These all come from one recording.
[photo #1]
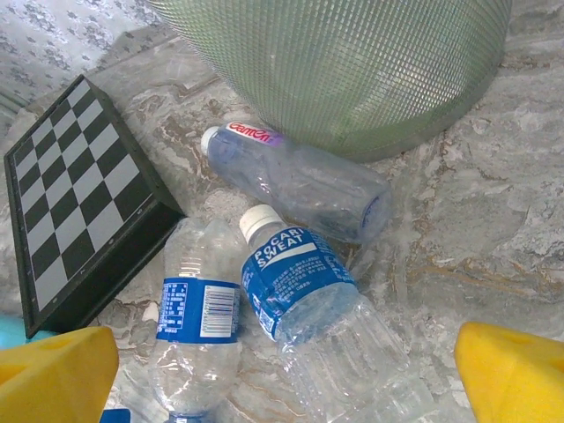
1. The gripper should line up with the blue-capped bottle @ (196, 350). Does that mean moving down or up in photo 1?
down
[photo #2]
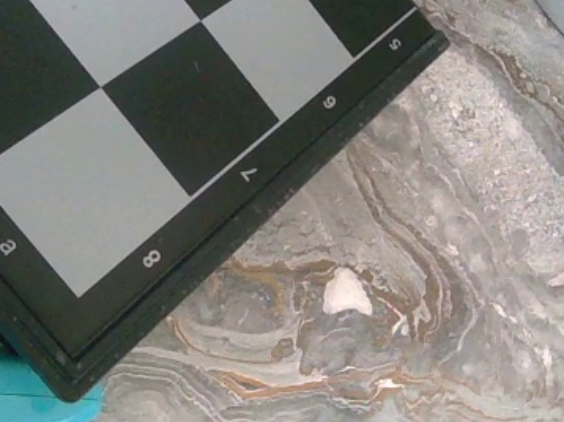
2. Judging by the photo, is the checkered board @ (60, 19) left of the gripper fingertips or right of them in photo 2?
left
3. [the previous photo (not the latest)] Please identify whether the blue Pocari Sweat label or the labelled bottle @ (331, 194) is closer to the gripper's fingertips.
blue Pocari Sweat label
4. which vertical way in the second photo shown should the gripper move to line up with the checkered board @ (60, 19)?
up
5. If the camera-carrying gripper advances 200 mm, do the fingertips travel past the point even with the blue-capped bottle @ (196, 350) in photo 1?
Yep.
